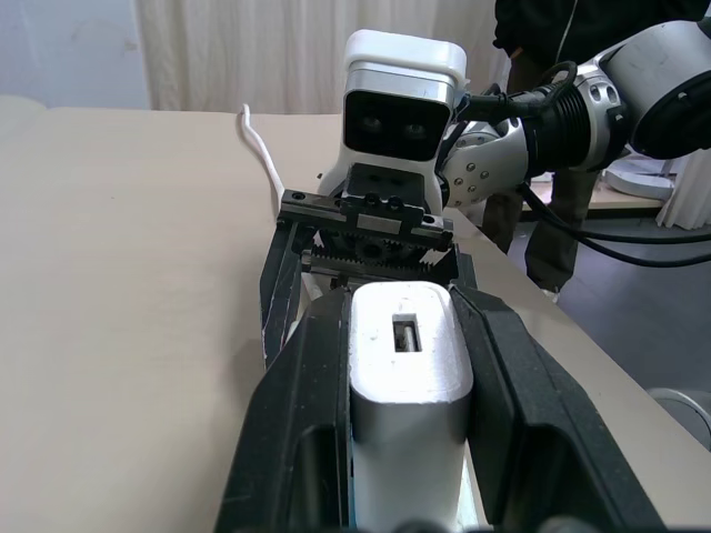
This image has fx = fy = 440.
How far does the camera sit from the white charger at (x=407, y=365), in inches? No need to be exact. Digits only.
3

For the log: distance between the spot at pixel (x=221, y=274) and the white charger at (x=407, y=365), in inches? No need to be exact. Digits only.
7

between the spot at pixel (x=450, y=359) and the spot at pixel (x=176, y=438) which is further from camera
spot at pixel (x=176, y=438)

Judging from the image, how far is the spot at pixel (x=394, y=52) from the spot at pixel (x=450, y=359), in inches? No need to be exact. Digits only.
5

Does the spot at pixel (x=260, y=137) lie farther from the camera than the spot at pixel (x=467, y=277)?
Yes

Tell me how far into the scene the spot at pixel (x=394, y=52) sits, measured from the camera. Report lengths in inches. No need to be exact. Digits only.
6

